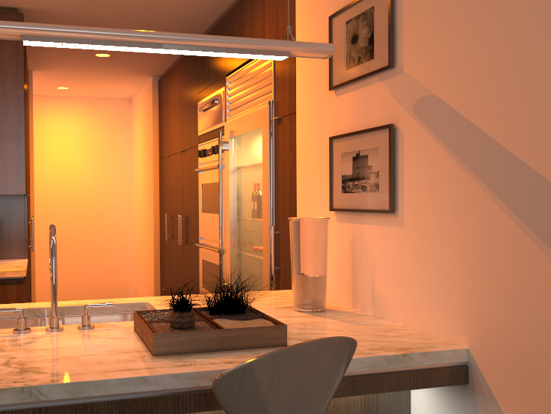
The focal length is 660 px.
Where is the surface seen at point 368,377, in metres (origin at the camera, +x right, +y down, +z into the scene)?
(0.25, 0.45, 1.78)

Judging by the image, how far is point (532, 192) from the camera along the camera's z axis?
5.39 feet

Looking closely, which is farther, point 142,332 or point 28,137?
point 28,137

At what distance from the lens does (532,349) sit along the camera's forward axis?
1647 mm

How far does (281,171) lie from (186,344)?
1709 mm

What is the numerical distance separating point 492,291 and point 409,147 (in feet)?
1.91

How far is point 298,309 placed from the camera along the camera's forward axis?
2471 millimetres

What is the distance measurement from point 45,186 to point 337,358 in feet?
23.4

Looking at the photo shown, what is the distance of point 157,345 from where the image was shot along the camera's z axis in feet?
5.81

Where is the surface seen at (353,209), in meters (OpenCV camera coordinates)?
(0.29, 0.01, 2.50)

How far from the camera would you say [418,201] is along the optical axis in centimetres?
212

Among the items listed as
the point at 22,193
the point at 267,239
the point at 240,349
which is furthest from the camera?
the point at 22,193

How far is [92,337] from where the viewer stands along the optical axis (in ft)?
6.61

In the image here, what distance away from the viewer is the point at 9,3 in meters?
4.17

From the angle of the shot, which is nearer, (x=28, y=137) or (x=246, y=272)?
(x=246, y=272)

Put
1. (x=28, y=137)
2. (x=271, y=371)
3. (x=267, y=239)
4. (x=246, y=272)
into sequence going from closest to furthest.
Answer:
(x=271, y=371) → (x=267, y=239) → (x=246, y=272) → (x=28, y=137)

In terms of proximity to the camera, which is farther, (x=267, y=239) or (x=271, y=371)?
(x=267, y=239)

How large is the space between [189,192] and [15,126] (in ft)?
5.24

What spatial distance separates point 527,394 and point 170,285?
4.90 metres

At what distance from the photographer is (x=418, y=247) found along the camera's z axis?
2125 mm

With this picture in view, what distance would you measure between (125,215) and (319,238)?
6155 mm

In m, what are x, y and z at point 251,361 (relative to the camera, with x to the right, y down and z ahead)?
(-0.05, 0.30, 1.27)

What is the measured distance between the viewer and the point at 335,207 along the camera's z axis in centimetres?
266
